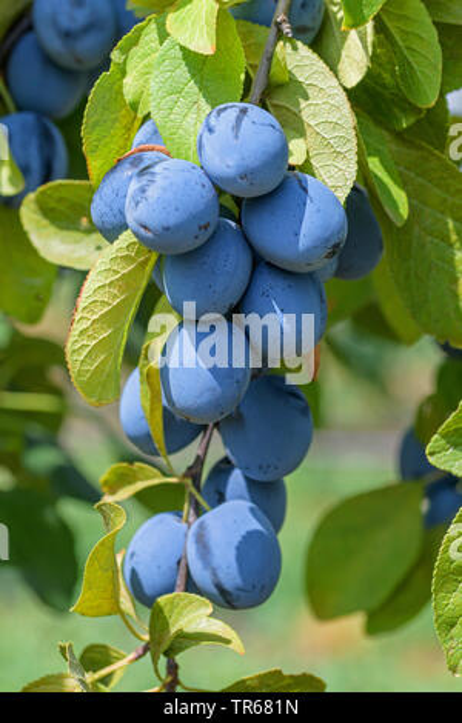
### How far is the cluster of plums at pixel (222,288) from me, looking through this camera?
512 millimeters.

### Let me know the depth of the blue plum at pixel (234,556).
565 millimeters.

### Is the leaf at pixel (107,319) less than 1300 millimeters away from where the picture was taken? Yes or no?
Yes.

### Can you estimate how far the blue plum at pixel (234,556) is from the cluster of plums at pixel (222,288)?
112 millimeters.

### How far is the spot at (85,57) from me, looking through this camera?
721 millimeters.

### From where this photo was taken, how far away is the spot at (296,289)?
523 millimeters.

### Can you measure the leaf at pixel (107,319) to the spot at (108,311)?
3 millimeters.

